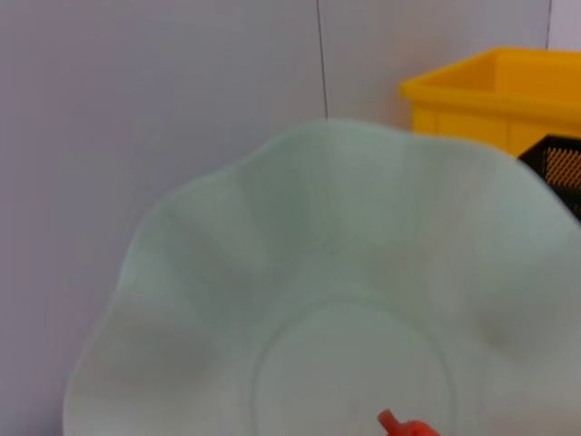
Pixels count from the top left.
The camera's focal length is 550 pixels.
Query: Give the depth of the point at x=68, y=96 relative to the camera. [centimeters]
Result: 28cm.
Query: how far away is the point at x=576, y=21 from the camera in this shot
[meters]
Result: 0.64m.
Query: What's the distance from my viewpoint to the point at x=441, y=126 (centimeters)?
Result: 43cm.
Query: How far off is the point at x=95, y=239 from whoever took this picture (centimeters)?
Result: 32cm.
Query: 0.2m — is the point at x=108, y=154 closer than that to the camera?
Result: Nope.
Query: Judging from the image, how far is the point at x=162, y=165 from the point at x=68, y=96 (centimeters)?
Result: 7cm.
